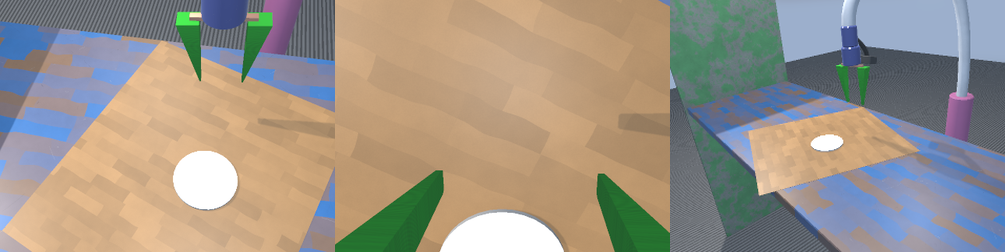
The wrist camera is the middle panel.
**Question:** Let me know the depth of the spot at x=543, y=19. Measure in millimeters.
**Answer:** It's 195 millimeters away.

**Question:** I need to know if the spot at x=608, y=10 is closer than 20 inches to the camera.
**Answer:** Yes.

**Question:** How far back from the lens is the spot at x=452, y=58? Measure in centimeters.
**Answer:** Somewhere near 20.6 centimeters.

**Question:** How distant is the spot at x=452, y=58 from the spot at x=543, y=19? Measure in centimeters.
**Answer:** About 6.4 centimeters apart.

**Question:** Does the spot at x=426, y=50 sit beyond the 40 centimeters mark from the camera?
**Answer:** No.

